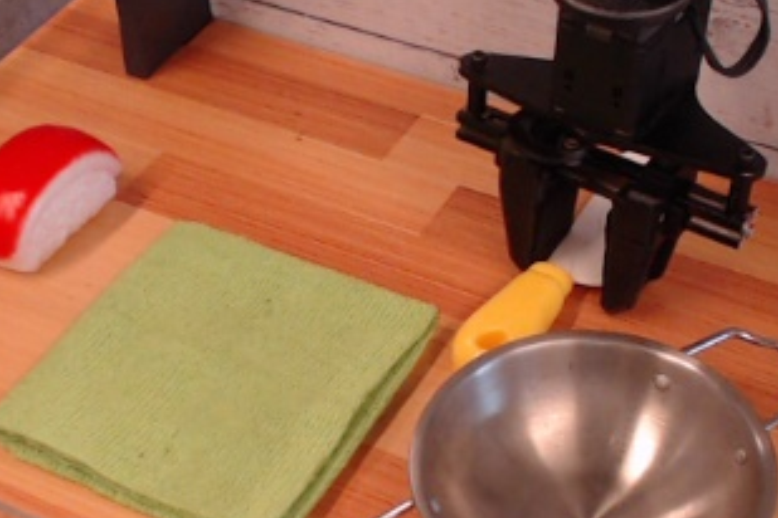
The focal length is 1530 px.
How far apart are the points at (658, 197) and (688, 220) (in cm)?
1.4
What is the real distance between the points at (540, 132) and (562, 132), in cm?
1.0
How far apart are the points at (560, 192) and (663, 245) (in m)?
0.050
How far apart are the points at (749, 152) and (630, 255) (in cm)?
4.9
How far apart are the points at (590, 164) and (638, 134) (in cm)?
2.3
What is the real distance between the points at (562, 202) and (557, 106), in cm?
5.6
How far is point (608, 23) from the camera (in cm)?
42.0
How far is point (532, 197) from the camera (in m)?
0.484
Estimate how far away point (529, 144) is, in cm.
47.5
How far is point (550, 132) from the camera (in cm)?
48.4
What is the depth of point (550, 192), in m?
0.496
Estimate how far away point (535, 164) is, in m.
0.475
